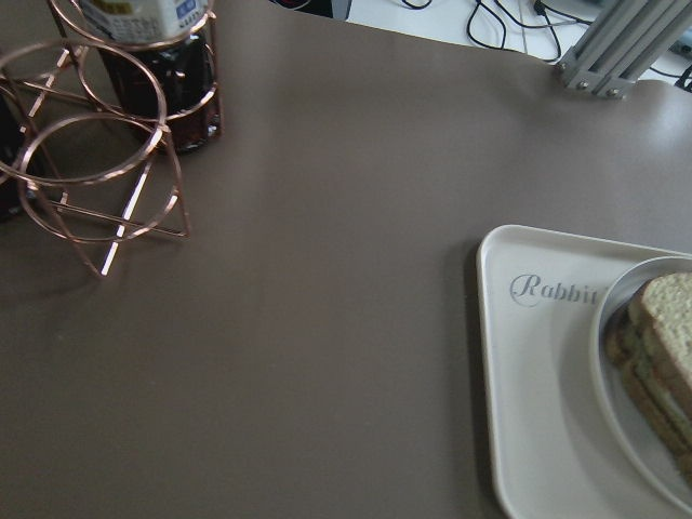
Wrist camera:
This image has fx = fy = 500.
depth from camera for the spot at pixel 402,77
Use centimeters.
44.0 centimeters

whether the spot at pixel 125,287 is farther from the viewer than the spot at pixel 336,228
no

Determine whether the spot at pixel 250,68 is positioned farther from the camera than the spot at pixel 65,489.
yes

